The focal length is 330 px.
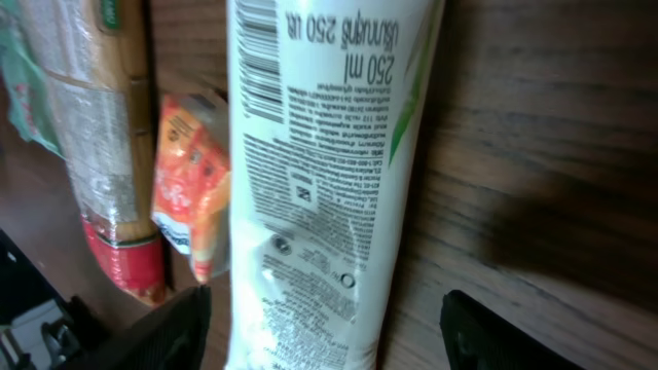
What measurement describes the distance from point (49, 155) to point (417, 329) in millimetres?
384

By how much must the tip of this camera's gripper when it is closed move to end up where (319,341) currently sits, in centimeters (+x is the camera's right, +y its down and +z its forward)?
(-0.2, 2.2, 2.4)

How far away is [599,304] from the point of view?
0.090 metres

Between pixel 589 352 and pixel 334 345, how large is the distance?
77 mm

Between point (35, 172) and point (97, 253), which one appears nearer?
point (97, 253)

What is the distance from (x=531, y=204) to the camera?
92 mm

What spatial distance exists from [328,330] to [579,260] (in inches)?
3.08

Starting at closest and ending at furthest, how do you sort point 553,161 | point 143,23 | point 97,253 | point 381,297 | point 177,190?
1. point 553,161
2. point 381,297
3. point 177,190
4. point 143,23
5. point 97,253

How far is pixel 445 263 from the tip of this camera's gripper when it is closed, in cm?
4.6

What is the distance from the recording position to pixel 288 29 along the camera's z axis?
0.065m

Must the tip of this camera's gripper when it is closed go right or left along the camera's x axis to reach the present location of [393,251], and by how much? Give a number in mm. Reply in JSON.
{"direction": "right", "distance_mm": 20}

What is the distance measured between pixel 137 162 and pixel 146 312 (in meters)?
0.193

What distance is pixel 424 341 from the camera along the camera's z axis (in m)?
0.130

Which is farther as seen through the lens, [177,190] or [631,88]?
[177,190]

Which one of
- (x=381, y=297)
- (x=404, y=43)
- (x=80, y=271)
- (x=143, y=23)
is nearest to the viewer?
(x=404, y=43)

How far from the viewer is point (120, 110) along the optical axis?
0.174 metres

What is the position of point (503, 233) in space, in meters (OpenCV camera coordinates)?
(0.053, 0.015, 0.099)

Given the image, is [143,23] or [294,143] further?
[143,23]

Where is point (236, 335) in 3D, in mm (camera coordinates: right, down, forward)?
(-39, 66, 145)

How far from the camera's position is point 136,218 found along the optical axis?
0.683 feet

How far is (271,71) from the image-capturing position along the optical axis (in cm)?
7.1

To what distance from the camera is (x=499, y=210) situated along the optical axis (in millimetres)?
98

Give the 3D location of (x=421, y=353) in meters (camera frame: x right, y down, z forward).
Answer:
(0.038, 0.068, 0.133)

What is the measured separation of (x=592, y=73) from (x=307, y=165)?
0.226 feet

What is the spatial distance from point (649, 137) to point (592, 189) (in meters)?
0.016

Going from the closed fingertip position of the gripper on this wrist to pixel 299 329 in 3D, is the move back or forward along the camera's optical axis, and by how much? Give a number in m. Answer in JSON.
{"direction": "forward", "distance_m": 0.026}

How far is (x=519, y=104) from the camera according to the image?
8.6 cm
